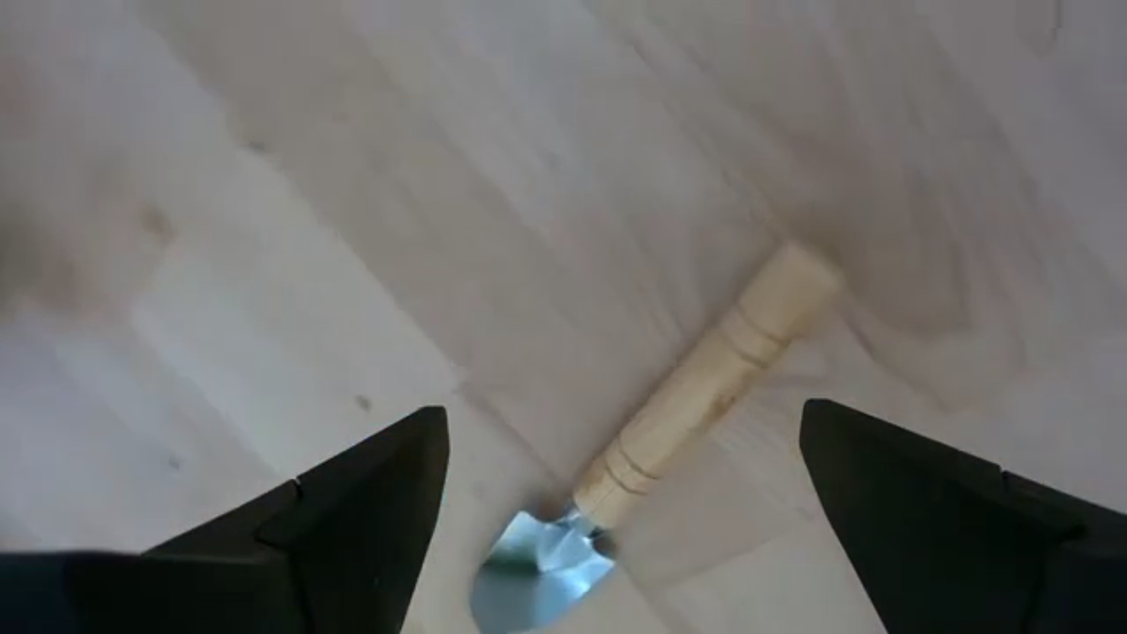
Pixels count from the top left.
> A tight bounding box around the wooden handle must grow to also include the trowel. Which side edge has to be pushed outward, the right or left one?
left
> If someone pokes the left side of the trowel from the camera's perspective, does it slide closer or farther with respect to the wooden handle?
closer
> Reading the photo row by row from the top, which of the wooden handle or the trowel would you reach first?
the wooden handle
